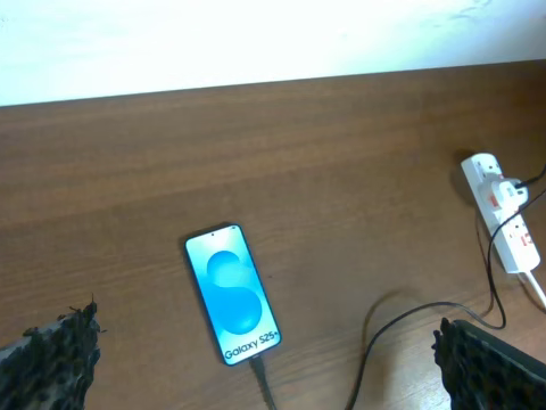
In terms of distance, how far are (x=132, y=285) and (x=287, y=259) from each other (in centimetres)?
19.5

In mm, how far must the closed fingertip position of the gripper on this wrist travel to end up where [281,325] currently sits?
388

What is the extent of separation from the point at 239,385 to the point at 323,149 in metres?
0.347

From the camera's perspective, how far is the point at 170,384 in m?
0.406

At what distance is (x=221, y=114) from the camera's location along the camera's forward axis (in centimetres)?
53.1

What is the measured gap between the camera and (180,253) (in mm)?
454

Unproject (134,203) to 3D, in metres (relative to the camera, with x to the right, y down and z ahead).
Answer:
(-0.170, -0.002, 0.456)

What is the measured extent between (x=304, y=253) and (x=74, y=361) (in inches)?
16.96

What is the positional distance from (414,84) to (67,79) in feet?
1.854

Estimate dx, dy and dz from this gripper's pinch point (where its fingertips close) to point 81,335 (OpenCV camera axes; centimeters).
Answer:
(-4.5, -0.3, -0.8)

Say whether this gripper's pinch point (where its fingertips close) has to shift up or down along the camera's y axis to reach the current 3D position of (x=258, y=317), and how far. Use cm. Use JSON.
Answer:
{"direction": "down", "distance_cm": 10.3}

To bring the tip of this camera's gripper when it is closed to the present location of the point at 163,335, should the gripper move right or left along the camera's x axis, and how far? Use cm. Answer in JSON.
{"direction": "left", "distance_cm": 12.5}

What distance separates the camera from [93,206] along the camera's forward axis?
44.0 cm

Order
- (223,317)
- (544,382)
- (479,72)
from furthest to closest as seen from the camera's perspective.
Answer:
(479,72)
(223,317)
(544,382)

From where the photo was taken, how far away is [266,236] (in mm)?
496

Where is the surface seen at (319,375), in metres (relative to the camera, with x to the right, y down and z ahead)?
(0.058, 0.213, 0.460)

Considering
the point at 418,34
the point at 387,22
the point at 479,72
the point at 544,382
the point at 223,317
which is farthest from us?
the point at 479,72

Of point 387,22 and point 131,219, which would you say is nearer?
point 131,219

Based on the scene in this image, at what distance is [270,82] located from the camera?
22.66 inches

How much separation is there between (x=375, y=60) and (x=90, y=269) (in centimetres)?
52.9

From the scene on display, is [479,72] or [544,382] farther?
[479,72]

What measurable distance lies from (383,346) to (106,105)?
490 millimetres

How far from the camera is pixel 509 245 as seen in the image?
1.952ft

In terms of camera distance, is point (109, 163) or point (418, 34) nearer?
point (109, 163)

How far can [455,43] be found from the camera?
64.3cm

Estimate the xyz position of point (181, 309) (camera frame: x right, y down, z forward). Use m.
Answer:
(-0.108, 0.122, 0.435)

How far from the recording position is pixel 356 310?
0.503 m
